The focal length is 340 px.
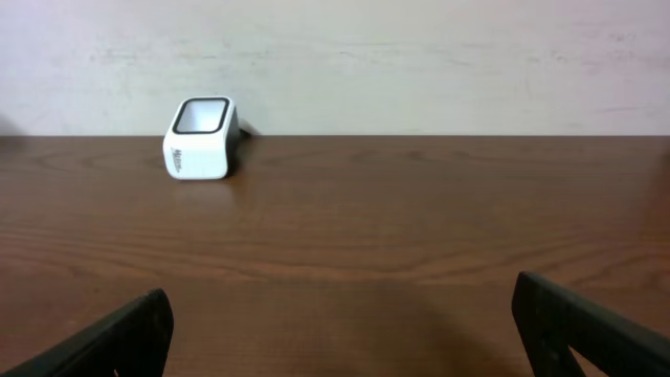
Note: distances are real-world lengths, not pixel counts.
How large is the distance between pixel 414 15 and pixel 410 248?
34.8 centimetres

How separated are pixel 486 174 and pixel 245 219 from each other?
340 millimetres

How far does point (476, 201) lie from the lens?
16.95 inches

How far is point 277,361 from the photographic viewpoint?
9.99 inches

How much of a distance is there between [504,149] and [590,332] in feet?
1.804

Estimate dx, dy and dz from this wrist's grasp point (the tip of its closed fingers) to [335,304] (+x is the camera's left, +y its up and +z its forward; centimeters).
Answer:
(-0.3, -6.8, 20.3)

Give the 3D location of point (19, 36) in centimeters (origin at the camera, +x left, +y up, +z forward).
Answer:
(50.1, 24.2, 54.1)

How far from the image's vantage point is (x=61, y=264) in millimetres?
346

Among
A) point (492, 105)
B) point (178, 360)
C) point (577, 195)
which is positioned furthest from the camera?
point (492, 105)

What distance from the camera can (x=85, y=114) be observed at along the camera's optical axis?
1.989ft

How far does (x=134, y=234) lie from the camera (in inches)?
15.22

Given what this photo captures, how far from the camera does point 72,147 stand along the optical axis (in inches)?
23.35

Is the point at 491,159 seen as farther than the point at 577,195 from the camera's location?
Yes

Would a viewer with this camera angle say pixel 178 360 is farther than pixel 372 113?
No

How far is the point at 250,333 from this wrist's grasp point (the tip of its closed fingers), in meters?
0.210

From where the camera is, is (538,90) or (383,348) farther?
(538,90)

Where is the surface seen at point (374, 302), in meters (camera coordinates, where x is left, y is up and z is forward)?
(-0.037, -0.102, 0.300)

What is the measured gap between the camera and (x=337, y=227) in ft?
1.276

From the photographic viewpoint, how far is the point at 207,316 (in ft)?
0.948

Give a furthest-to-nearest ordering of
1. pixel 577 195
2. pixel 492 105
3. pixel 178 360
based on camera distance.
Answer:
pixel 492 105 → pixel 577 195 → pixel 178 360

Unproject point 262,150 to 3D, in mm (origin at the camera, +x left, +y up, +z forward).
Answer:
(116, 61, 567)

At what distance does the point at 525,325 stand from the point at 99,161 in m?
0.626

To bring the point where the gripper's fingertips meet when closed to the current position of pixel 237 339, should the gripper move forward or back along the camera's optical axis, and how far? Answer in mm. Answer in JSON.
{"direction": "forward", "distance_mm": 175}

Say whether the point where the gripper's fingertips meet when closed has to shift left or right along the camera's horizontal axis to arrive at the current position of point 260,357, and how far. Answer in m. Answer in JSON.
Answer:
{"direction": "left", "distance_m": 0.054}

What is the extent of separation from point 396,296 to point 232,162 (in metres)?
0.319

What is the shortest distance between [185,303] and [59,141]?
1.687ft

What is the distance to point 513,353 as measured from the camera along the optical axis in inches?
10.05
